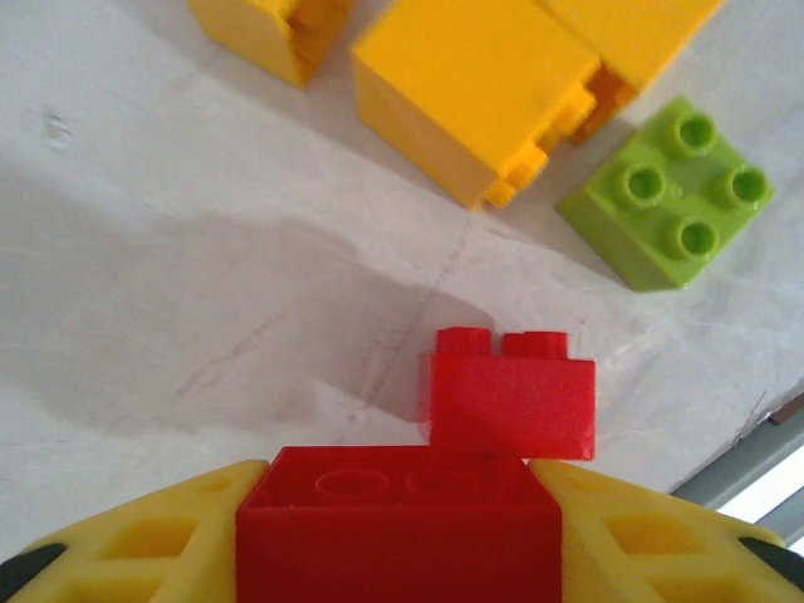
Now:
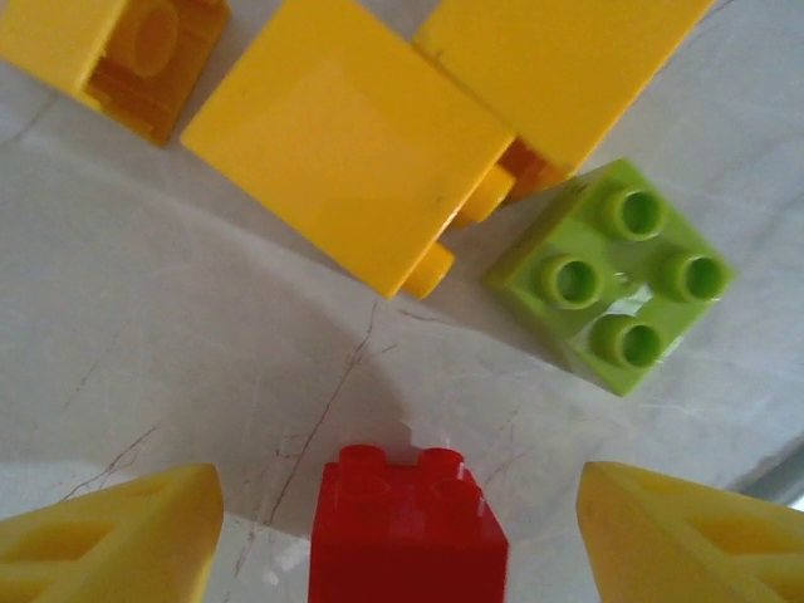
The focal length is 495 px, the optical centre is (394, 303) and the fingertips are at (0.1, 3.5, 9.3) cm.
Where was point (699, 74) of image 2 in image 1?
[737, 50]
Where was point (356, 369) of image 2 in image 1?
[449, 276]
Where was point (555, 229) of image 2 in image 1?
[626, 148]
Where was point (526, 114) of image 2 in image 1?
[608, 39]
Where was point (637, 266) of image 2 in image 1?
[691, 183]
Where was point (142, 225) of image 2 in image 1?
[282, 149]
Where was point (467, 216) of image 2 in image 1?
[558, 130]
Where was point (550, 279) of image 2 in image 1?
[624, 180]
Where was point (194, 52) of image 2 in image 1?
[335, 18]
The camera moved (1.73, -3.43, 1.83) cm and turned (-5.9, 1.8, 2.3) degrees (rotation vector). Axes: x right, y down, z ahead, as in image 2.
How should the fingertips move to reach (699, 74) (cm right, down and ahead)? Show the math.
In image 1: (737, 50)
Lens distortion: small
Without the rotation = (737, 50) rotated by (5.9, -1.8, -2.3) degrees = (723, -26)
Disparity in y = -26 - 74 = -100 px
Pixels from centre = -26 - 303 = -329 px
Depth = (focal length * move down - pixels from centre * move ahead) / disparity = (495 * (-3.43) - (-329) * 1.83) / (-100) = (-1697.85 - (-602.07)) / (-100) = -1095.78 / (-100) = 11.0 cm
Right of the camera: about 6.9 cm
Down from the camera: about -5.2 cm
From the fingertips = (right, down, depth) - fingertips = (6.9, -5.2, 11.0) - (0.1, 3.5, 9.3) = (6.8, -8.7, 1.7) cm
Would closing now pinch that exact spot? no
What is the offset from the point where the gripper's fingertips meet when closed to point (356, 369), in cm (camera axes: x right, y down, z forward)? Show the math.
In image 1: (449, 276)
Lens distortion: small
Without the rotation = (449, 276) rotated by (5.9, -1.8, -2.3) degrees = (432, 223)
Disparity in y = 223 - 369 = -146 px
Pixels from centre = 223 - 303 = -80 px
Depth = (focal length * move down - pixels from centre * move ahead) / disparity = (495 * (-3.43) - (-80) * 1.83) / (-146) = (-1697.85 - (-146.4)) / (-146) = -1551.45 / (-146) = 10.6 cm
Right of the camera = (x - centre x) * depth / focal length = (356 - 394) * 10.6 / 495 = -0.8 cm
Down from the camera = (y - centre y) * depth / focal length = (369 - 303) * 10.6 / 495 = 1.4 cm
From the fingertips = (right, down, depth) - fingertips = (-0.8, 1.4, 10.6) - (0.1, 3.5, 9.3) = (-0.9, -2.1, 1.3) cm
Would closing now pinch that exact spot? no
